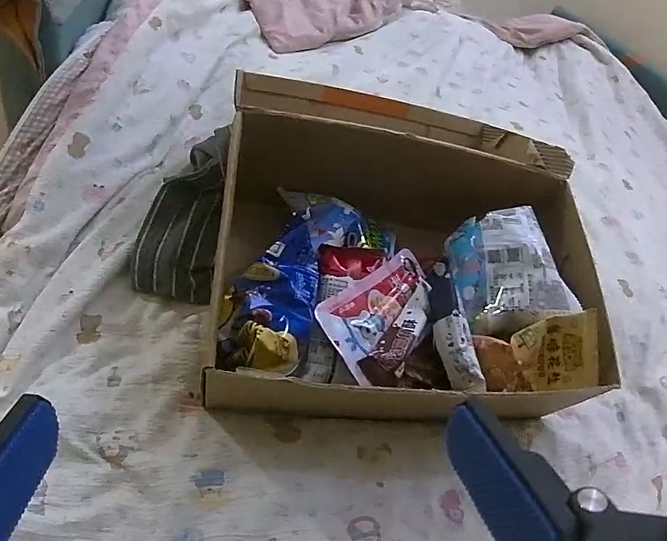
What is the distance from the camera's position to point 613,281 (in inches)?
18.76

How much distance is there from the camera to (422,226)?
1.354ft

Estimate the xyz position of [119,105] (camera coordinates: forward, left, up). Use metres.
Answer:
(0.422, 0.218, 0.176)

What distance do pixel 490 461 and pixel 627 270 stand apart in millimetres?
535

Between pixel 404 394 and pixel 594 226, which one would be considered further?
pixel 594 226

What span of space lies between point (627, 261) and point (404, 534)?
0.454 m

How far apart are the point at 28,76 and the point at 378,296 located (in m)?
0.440

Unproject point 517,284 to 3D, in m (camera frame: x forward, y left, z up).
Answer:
(0.300, -0.128, -0.009)

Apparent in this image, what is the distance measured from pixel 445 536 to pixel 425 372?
0.111 metres

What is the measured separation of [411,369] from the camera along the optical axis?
294 millimetres

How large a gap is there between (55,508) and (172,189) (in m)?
0.251

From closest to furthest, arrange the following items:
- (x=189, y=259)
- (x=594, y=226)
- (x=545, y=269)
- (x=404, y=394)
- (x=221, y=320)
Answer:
(x=404, y=394) < (x=221, y=320) < (x=545, y=269) < (x=189, y=259) < (x=594, y=226)

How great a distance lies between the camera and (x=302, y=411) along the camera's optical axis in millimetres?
278

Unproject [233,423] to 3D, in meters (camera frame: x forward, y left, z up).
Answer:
(0.276, 0.061, -0.098)

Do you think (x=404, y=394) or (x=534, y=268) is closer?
(x=404, y=394)

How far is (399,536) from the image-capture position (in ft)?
0.819

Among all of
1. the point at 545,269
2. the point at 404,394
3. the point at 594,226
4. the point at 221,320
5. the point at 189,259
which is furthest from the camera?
the point at 594,226

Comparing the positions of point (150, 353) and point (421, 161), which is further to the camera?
point (421, 161)

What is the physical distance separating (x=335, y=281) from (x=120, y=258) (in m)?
0.181

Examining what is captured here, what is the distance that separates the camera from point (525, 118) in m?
0.737

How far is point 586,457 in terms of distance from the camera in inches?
12.36

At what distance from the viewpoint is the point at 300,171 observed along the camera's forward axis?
34.5 cm

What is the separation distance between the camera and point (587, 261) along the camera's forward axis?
32.3 centimetres
